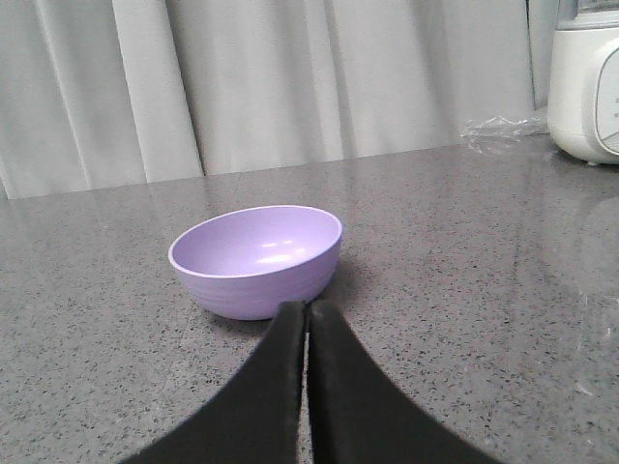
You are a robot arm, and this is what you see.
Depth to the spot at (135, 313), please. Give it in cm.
About 40.4 cm
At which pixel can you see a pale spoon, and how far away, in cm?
I'd need a view that shows the pale spoon, and this one doesn't.
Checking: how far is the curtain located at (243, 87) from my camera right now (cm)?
About 77.6 cm
